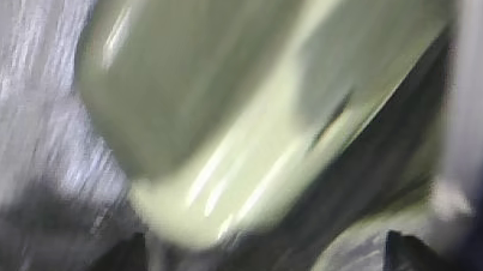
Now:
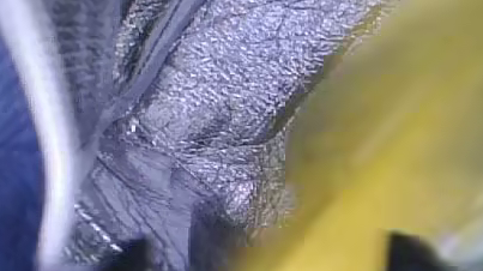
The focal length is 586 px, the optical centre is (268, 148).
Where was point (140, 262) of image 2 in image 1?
on the gripper
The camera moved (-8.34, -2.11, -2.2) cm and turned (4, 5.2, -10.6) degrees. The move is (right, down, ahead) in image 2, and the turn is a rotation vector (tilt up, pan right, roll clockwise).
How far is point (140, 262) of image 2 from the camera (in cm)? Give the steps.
In image 1: it moves with the camera, so can't triangulate
Depth by eye ≈ 10.6 cm
